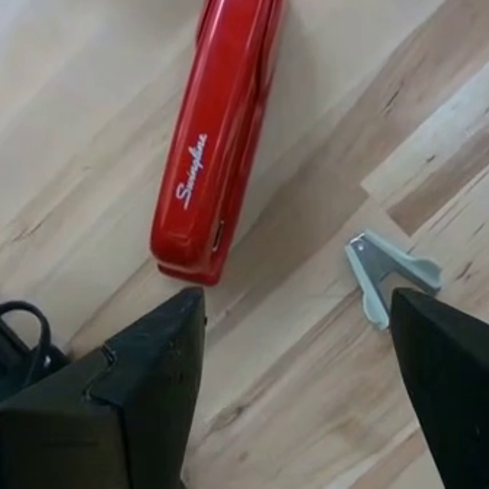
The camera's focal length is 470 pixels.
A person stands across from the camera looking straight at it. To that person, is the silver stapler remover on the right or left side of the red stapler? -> left
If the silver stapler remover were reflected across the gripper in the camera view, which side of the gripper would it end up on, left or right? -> left
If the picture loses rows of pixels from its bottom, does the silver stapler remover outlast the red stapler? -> no
